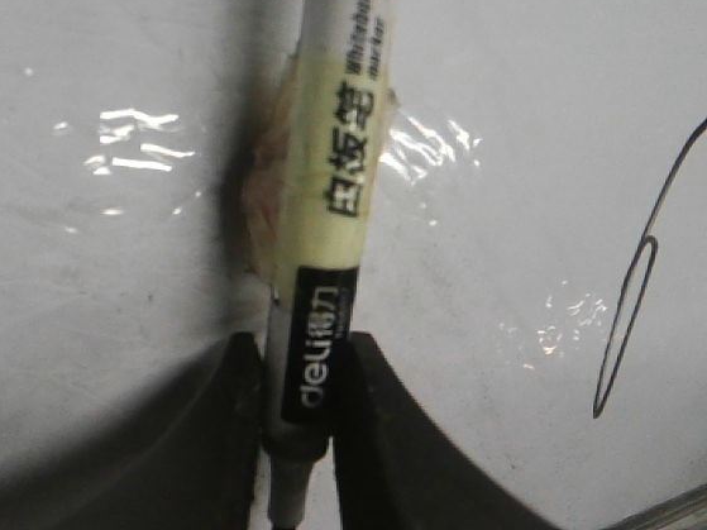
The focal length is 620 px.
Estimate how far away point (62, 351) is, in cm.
10.9
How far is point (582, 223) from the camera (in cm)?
17.6
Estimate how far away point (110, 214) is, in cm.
10.9
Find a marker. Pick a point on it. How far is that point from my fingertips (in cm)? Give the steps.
Where the fingertips would meet: pixel (300, 378), depth ≈ 11.6 cm
Marker: pixel (337, 113), depth ≈ 8.6 cm
Forward = object depth − fingertip depth = 8.6 − 11.6 = -3.0 cm
Right of the fingertips ≈ 0.5 cm
Down from the fingertips ≈ -4.5 cm
Straight-line distance = √(forward² + right² + down²) = √((-3.0)² + 0.5² + (-4.5)²) = 5.4 cm
